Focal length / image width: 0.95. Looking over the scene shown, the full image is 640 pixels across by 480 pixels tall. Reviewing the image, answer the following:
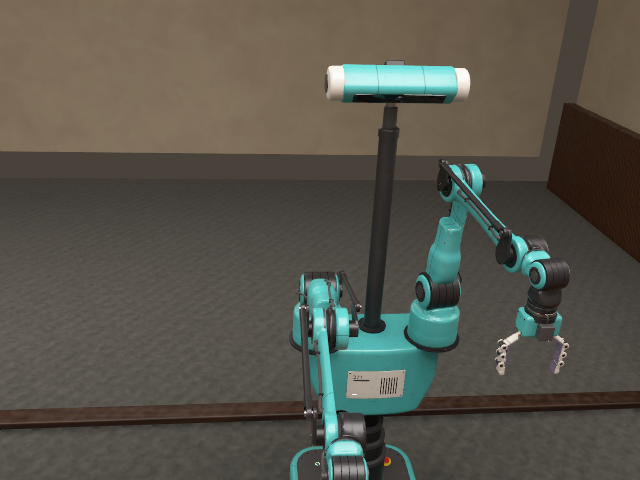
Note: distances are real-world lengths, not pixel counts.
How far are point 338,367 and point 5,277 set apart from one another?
3.09 metres

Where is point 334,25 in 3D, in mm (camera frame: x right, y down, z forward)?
(149, -2209, 6282)

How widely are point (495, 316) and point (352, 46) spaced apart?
3651mm

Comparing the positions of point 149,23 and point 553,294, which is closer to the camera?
point 553,294

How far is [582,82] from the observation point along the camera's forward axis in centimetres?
577.4

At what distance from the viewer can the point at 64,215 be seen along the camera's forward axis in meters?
5.03

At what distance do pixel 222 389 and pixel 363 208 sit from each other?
269.3 centimetres

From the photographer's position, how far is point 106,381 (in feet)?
10.25

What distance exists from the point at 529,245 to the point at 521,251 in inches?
1.09

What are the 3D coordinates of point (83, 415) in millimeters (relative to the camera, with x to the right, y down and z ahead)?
(-1099, 815, 2834)

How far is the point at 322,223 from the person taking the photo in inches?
200.12

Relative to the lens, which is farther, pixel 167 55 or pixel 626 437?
pixel 167 55

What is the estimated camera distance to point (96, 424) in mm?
2816

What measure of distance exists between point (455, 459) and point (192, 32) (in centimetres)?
500.8

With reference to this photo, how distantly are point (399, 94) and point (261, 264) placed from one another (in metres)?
2.95

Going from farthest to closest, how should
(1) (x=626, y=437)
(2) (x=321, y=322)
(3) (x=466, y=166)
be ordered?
1. (1) (x=626, y=437)
2. (3) (x=466, y=166)
3. (2) (x=321, y=322)

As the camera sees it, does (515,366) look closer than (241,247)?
Yes

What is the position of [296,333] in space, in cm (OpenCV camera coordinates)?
(-7.0, 27.7, 180.5)

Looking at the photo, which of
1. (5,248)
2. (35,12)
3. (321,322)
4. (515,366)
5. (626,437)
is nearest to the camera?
(321,322)

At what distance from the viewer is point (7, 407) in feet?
9.58

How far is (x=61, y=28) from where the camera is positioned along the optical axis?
6.06 meters

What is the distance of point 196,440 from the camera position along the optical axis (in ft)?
9.09

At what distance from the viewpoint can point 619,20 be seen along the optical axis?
5.18 meters
